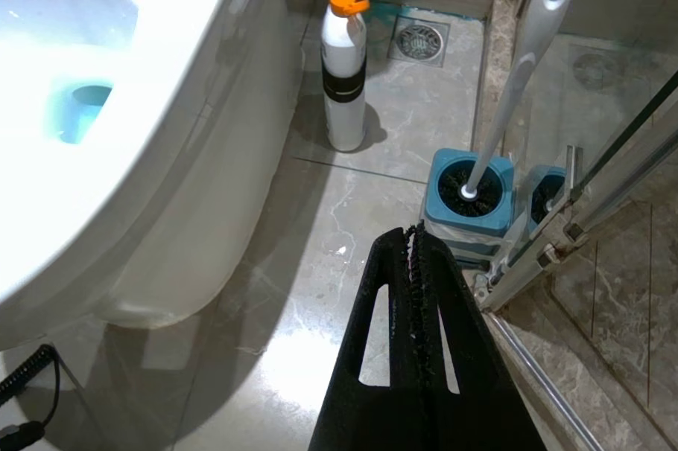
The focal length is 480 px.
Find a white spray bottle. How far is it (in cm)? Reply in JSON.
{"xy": [344, 74], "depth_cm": 61.8}
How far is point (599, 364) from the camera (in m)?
0.658
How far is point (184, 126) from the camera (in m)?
0.378
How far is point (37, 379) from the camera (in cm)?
67.5
